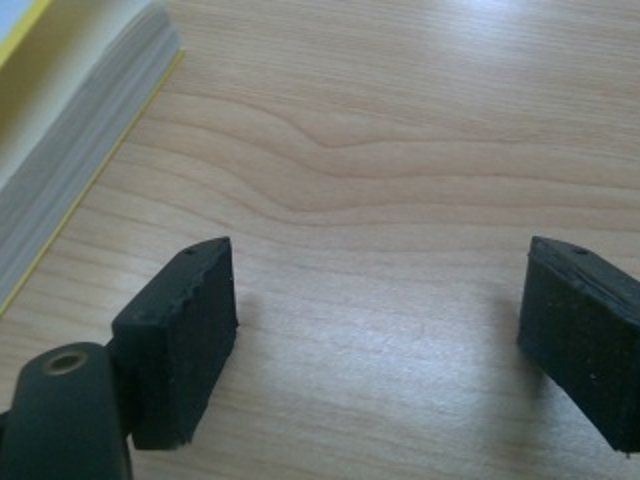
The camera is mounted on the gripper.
Range to the surface at (531, 365)? That's 10 cm.
is the surface at (623, 199) behind the surface at (607, 373) depth-wise
Answer yes or no. Yes
How far away does the surface at (353, 317) sit from the point where this was shot? That's 11 cm.
How far do you reckon the surface at (515, 257) is from the surface at (11, 253)? approx 13 cm
I want to know how far the surface at (353, 317) is from the surface at (607, 373). Roughly 6 cm in a straight line.
Range to the surface at (9, 357)? Its depth is about 11 cm.
Could you estimate how far the surface at (11, 253) is from the camera? Roughly 12 cm from the viewpoint.
In three-dimensional space, how far apart are the surface at (9, 357) and the surface at (623, 199)? I'd say 17 cm.
